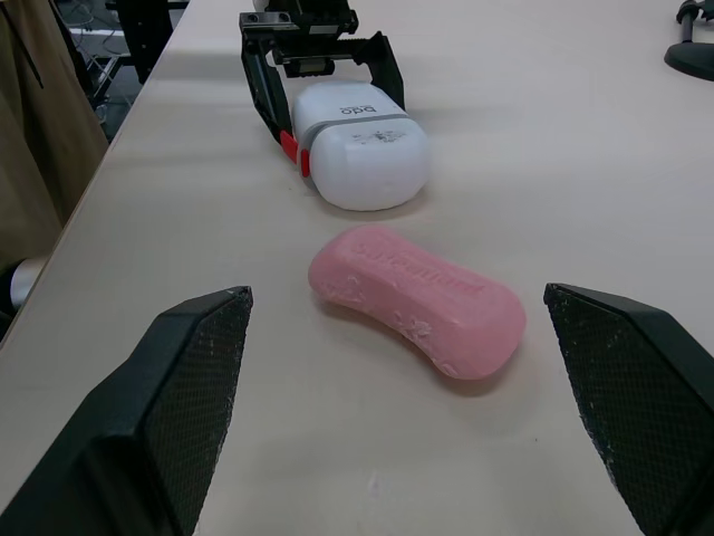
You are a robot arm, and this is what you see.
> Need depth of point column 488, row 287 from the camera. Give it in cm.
Close to 16.7 cm.
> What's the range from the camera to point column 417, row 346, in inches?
Approximately 6.6 in.
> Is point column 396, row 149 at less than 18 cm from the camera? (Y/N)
N
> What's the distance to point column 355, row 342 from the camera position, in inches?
6.6 in, roughly.
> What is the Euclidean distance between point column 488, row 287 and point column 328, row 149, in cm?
Looks like 11.7 cm.
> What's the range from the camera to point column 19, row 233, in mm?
I'd estimate 491 mm.
